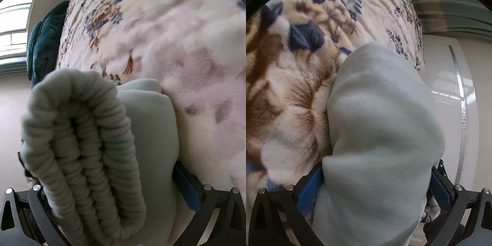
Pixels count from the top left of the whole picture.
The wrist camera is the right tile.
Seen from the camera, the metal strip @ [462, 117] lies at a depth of 67.6 centimeters.
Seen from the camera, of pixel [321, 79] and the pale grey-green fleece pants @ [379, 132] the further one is pixel [321, 79].
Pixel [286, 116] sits 8.5 centimeters from the camera.
